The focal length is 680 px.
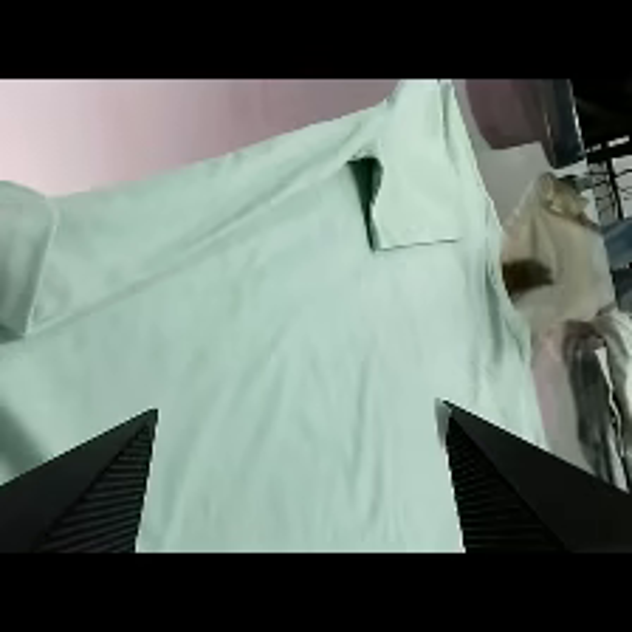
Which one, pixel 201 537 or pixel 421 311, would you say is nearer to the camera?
pixel 201 537

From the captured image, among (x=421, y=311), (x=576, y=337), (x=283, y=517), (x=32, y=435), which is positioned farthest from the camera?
(x=576, y=337)

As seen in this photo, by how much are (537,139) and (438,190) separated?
0.326 metres

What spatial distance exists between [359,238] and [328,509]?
20.2cm

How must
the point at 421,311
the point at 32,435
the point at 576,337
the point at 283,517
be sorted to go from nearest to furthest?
1. the point at 32,435
2. the point at 283,517
3. the point at 421,311
4. the point at 576,337

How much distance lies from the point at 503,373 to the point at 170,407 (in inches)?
17.56

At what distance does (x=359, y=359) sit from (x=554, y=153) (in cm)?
58.2

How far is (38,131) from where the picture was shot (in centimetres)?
31.4

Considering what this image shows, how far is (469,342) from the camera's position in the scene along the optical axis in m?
0.647

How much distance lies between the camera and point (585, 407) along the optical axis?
3.102ft

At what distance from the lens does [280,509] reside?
41.6cm

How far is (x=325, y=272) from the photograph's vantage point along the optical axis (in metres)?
0.480

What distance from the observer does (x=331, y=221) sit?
49.0cm

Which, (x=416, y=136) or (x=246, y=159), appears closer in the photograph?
(x=246, y=159)

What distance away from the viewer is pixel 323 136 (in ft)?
1.604

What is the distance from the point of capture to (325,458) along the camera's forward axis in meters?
0.456

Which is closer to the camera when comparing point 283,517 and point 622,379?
point 283,517

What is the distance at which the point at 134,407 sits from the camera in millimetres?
340

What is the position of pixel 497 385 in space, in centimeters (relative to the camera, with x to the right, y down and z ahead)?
(20.6, 6.0, 68.8)

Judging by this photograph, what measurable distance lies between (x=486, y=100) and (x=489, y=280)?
8.39 inches

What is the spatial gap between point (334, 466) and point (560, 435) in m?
0.503

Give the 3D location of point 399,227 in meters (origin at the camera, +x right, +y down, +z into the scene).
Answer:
(0.087, -0.082, 0.563)

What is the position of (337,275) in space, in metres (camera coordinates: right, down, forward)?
(0.031, -0.037, 0.489)
